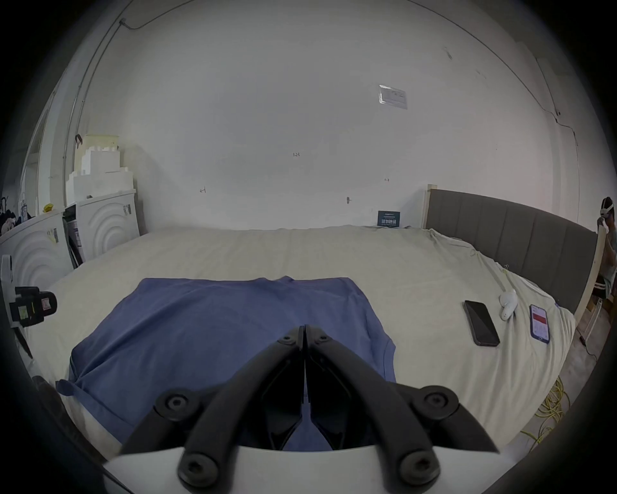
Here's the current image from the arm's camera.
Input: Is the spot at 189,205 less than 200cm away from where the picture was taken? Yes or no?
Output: Yes
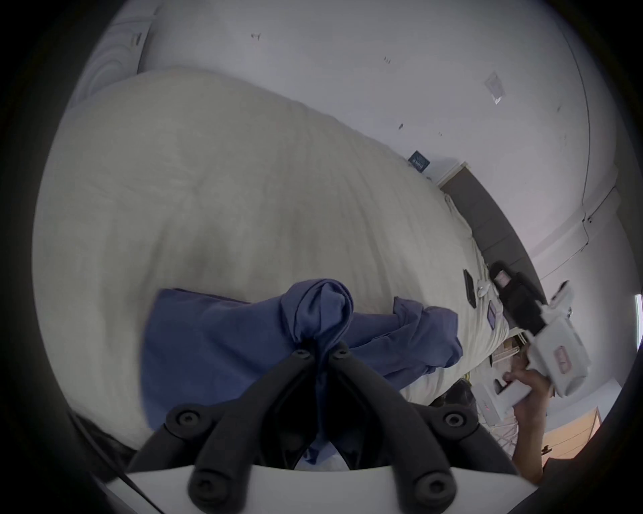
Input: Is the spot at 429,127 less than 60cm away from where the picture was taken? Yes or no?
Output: No
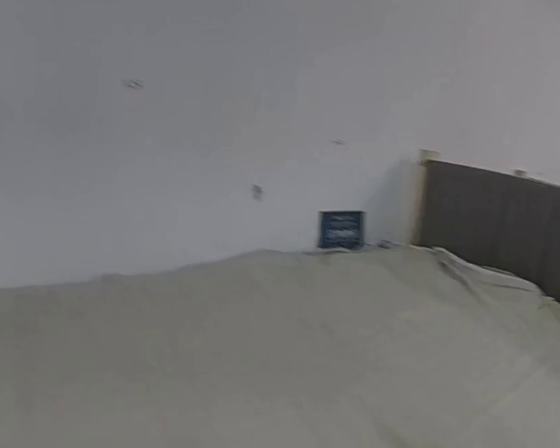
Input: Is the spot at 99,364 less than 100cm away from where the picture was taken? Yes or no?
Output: Yes
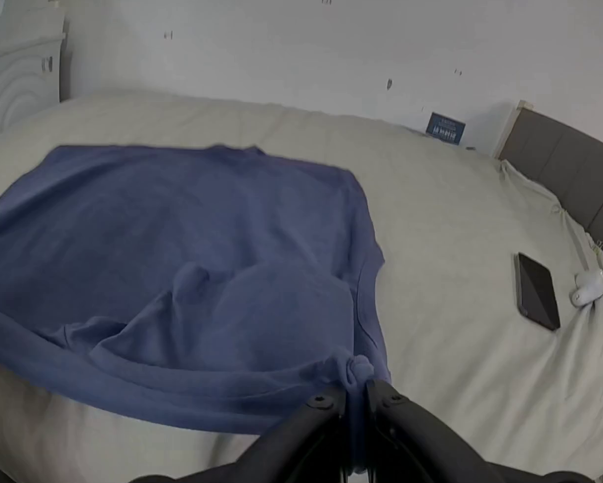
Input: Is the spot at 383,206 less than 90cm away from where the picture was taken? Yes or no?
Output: Yes
